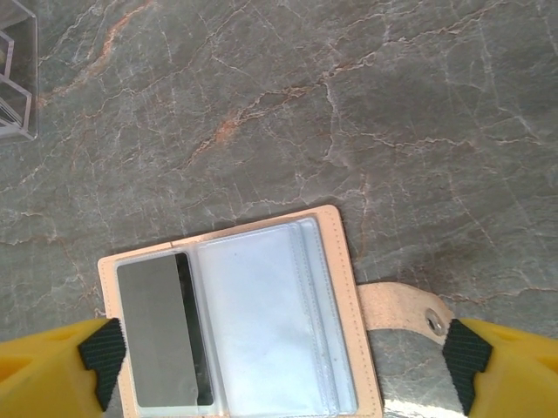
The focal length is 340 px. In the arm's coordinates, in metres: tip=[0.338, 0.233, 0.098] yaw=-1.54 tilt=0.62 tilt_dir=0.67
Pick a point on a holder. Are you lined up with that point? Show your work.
Holder: at (349, 287)
Spot straight below the gripper: (346, 284)
Offset right in the picture ≈ 0.002 m
Offset up in the picture ≈ -0.002 m
Picture right, in the arm's axes = (cos(yaw), sin(yaw)) = (cos(-1.54), sin(-1.54)) = (0.031, -1.000)
Picture up, in the arm's axes = (-sin(yaw), cos(yaw)) = (1.000, 0.031)
Move = offset right × picture right + offset up × picture up = 0.002 × (0.031, -1.000) + (-0.002) × (1.000, 0.031) = (-0.002, -0.002) m
Target = tip + move = (0.338, 0.233) + (-0.002, -0.002) = (0.336, 0.231) m
Distance to move = √((-0.002)² + (-0.002)²) = 0.003 m
Lined up (within 0.02 m)? 0.003 < 0.02, so yes
